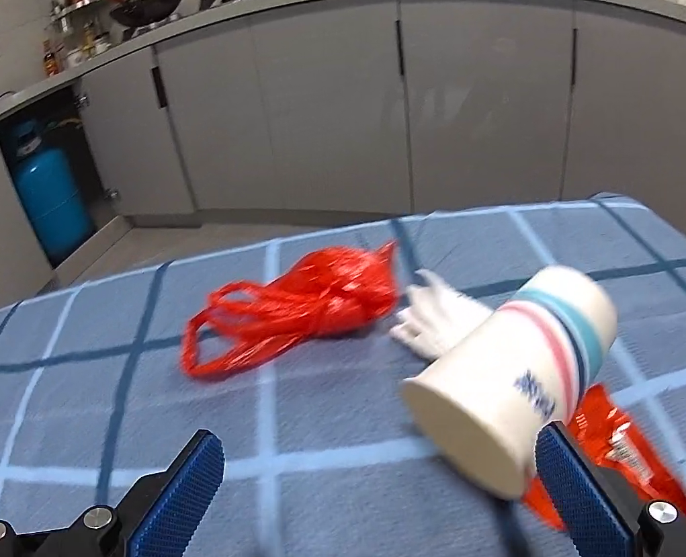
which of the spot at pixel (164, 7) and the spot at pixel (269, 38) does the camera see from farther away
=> spot at pixel (164, 7)
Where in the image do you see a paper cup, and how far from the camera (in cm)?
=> (508, 387), 12.8 centimetres
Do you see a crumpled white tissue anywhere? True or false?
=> True.
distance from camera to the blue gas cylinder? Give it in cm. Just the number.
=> 134.3
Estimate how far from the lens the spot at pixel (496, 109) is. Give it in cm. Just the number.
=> 94.5
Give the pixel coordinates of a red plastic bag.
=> (300, 306)
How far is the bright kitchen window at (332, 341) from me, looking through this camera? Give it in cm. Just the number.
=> No bright kitchen window in view.
